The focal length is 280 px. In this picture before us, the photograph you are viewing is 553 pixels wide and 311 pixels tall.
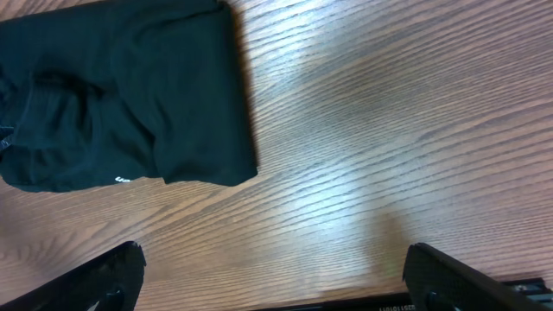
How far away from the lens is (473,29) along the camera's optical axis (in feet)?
0.704

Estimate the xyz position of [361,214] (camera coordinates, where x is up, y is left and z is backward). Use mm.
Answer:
(-66, -96, -306)

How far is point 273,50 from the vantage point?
0.250 metres

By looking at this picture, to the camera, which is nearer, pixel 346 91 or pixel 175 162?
pixel 346 91

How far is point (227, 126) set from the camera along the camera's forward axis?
0.881 feet

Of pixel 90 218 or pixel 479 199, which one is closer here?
pixel 479 199

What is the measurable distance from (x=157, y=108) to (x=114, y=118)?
57 mm

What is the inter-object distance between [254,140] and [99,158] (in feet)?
0.586

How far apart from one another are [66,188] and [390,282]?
422mm

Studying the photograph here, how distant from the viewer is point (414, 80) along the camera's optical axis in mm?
238

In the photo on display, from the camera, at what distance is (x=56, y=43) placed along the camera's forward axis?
27.7cm

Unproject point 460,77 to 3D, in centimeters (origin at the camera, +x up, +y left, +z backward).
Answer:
(6.4, -15.4, -23.0)

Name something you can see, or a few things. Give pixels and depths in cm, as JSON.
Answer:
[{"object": "wood grain", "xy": [390, 130], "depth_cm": 26.0}]

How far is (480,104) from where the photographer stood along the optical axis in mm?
236

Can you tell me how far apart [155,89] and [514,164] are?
34.1cm

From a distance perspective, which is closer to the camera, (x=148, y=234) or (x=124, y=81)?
(x=124, y=81)

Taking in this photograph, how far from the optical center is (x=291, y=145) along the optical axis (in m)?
0.287

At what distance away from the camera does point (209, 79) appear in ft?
0.836
